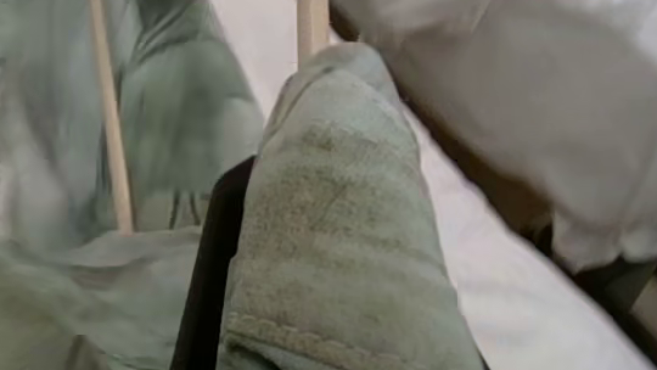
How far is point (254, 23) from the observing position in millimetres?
540

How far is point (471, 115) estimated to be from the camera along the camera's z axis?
1.08 meters

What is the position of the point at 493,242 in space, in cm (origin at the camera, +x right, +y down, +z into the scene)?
(10.7, 3.9, 54.7)

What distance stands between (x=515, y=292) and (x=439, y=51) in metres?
0.59

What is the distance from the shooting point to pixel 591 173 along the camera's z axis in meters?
1.03

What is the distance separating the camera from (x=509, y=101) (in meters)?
1.04

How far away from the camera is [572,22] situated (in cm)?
96.1

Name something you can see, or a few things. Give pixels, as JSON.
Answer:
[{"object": "shirt", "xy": [344, 318]}]

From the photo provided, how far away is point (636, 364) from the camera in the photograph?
0.58m

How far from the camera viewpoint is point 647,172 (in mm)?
988

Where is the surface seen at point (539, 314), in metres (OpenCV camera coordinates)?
(0.131, 0.082, 0.517)

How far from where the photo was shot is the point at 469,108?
1083 millimetres
